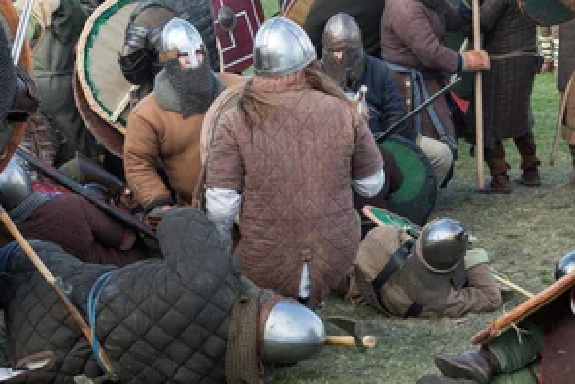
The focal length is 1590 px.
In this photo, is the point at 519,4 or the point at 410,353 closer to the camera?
the point at 410,353

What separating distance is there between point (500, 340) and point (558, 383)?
280 millimetres

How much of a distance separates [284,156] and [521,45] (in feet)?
11.5

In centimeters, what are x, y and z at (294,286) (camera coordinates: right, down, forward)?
(3, 35, 587)

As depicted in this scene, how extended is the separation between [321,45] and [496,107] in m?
1.19

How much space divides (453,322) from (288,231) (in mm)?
879

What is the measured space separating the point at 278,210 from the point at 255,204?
89 millimetres

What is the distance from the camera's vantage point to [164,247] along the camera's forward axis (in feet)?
17.0

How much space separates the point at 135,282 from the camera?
515 centimetres

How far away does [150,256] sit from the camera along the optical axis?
6213 mm

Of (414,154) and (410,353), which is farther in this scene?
(414,154)

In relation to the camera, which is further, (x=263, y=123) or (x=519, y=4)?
(x=519, y=4)

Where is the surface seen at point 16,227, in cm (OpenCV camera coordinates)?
(-93, 12, 556)

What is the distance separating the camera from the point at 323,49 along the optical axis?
787 centimetres

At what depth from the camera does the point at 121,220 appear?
608 cm

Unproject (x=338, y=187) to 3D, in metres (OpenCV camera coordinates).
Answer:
(0.19, -0.02, 5.86)

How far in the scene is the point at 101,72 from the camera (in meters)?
7.69

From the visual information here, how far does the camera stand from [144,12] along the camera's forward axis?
7.53 m

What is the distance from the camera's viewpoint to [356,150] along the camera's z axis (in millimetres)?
5930

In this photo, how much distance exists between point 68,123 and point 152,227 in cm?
174

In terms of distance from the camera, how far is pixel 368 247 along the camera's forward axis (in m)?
6.47
